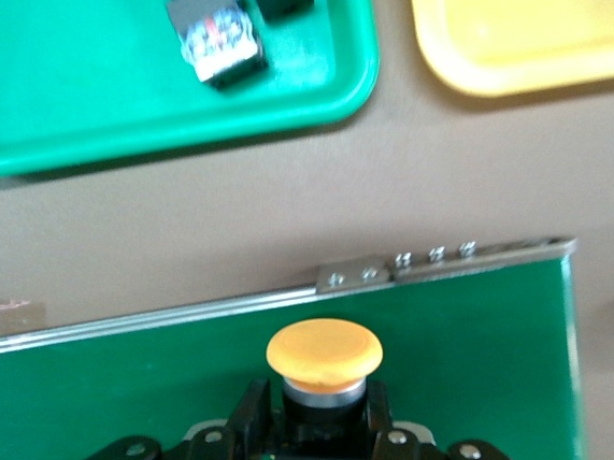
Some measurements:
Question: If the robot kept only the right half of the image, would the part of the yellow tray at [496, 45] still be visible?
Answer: yes

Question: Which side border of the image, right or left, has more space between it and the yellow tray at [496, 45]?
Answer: left

